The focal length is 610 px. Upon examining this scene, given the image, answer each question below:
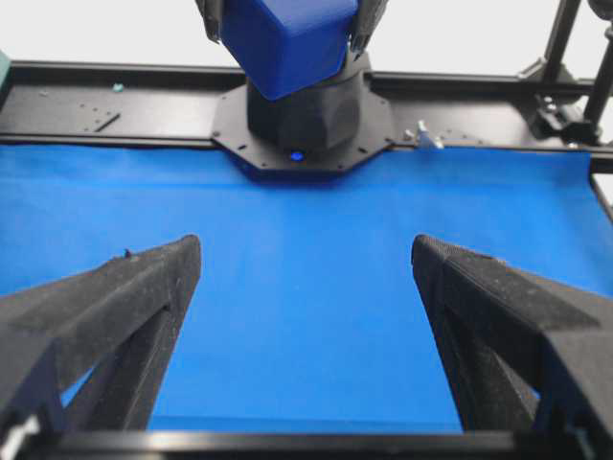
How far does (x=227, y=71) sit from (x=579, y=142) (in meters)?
0.44

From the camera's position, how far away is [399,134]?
0.71 metres

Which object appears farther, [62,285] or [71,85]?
[71,85]

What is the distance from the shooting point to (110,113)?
2.408 feet

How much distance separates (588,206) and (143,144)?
46.9 centimetres

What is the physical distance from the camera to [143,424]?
5.15 inches

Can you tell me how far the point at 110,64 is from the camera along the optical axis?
79.7 centimetres

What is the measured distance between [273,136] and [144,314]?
523 mm

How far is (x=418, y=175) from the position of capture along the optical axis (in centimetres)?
63.7

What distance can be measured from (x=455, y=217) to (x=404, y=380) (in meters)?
0.20

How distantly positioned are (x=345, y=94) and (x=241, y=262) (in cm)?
20.3

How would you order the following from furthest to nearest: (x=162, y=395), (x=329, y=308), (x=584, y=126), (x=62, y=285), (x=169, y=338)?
1. (x=584, y=126)
2. (x=329, y=308)
3. (x=162, y=395)
4. (x=169, y=338)
5. (x=62, y=285)

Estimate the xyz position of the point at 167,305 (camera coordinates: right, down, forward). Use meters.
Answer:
(-0.030, 0.019, 0.143)

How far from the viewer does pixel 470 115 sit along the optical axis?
0.74 m

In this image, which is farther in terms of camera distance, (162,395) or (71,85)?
(71,85)

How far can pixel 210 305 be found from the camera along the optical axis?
511mm

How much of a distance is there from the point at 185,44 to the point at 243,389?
0.59m

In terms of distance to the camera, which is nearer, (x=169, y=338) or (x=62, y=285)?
(x=62, y=285)

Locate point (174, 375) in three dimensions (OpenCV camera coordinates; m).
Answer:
(-0.091, 0.113, 0.459)

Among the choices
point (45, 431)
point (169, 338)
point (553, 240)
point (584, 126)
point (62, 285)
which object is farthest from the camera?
point (584, 126)

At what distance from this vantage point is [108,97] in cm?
76.5

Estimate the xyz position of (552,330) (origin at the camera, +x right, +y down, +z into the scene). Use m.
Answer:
(0.039, 0.016, 0.092)

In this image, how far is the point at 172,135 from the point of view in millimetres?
669
